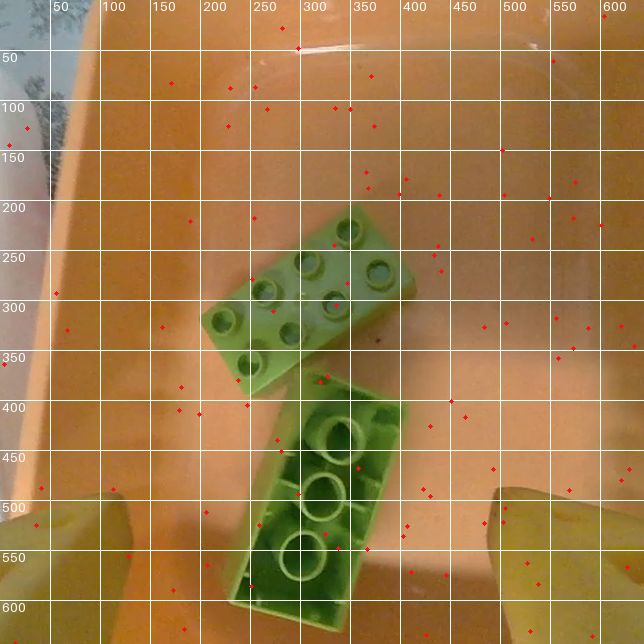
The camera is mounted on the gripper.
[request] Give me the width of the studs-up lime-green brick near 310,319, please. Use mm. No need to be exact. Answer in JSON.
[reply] {"estimate_mm": 30}
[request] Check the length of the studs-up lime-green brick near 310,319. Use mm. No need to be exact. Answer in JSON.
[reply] {"estimate_mm": 62}
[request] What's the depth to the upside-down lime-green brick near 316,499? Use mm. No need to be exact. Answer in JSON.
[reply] {"estimate_mm": 146}
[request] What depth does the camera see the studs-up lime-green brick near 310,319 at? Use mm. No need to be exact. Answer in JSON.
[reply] {"estimate_mm": 165}
